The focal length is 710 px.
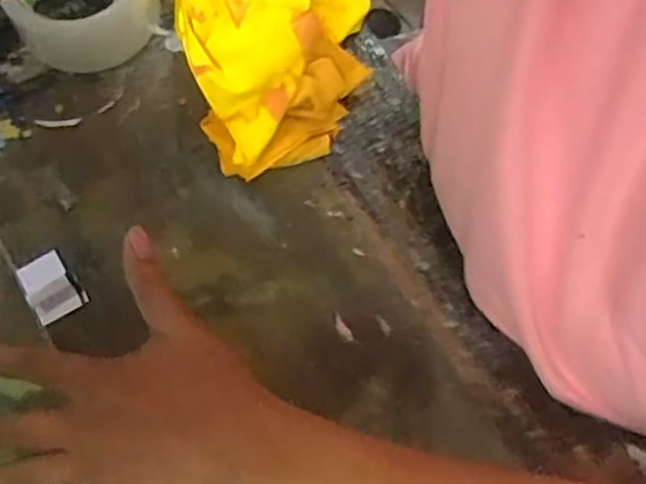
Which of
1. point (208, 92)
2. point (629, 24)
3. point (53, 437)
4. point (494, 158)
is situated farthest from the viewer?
point (208, 92)

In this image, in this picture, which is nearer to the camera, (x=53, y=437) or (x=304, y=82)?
(x=53, y=437)

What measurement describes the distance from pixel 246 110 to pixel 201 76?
1.37 inches

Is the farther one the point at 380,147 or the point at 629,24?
the point at 380,147

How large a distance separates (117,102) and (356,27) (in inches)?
6.68

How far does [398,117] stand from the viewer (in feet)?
1.563

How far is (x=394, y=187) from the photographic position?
463 mm

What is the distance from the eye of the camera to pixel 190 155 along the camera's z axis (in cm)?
45.5

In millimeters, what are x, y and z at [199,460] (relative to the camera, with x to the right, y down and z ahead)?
(-63, 109, 359)

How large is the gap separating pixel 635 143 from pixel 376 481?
200 mm

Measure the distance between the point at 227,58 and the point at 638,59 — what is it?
0.850 feet

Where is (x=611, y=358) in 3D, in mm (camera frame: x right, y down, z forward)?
(135, 54, 346)

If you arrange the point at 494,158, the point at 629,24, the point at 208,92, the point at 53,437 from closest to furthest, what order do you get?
the point at 629,24
the point at 494,158
the point at 53,437
the point at 208,92

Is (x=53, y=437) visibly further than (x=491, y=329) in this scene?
No

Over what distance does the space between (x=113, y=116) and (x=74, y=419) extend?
0.200m

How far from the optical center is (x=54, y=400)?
0.371 meters

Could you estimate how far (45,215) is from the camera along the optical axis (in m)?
0.438

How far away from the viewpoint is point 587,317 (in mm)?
342

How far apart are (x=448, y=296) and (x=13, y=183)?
0.929 ft

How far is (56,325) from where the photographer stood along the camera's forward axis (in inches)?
16.77

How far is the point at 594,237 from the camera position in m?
0.303

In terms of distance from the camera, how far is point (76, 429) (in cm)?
36.7

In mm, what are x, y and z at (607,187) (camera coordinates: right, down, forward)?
(110, -22, 284)
